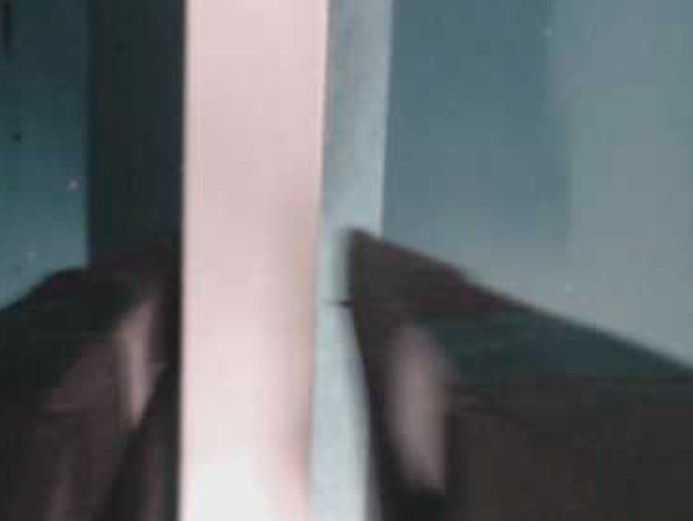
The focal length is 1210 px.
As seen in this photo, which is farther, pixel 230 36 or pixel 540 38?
pixel 540 38

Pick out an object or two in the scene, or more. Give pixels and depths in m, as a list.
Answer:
- board (256, 131): 0.131 m

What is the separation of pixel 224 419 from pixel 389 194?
0.05m

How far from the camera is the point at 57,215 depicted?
0.17 metres

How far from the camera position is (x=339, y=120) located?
0.569 feet

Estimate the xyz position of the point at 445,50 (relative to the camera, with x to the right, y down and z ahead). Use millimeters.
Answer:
(14, -30, 172)

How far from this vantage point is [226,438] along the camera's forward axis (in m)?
0.14

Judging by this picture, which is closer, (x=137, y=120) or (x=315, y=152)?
(x=315, y=152)

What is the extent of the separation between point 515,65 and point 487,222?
23 millimetres

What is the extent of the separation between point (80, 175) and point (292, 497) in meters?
0.06

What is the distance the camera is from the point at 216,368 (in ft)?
0.45

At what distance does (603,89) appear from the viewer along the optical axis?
0.576ft

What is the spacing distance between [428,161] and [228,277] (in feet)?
0.17

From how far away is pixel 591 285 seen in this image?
183 millimetres

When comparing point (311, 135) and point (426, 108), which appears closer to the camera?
point (311, 135)

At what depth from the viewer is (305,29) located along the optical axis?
12.8cm

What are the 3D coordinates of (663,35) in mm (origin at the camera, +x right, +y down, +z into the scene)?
(45, -32, 174)

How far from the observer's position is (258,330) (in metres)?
0.14
